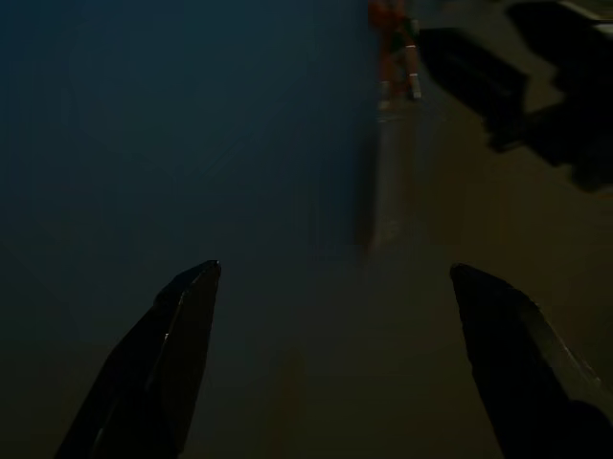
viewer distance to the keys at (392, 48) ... 238 mm
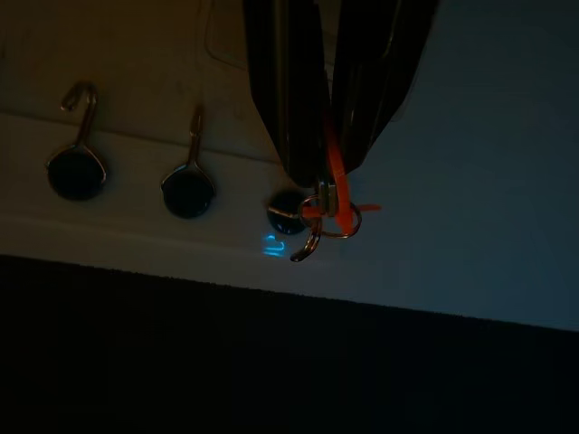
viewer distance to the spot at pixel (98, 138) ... 164 mm
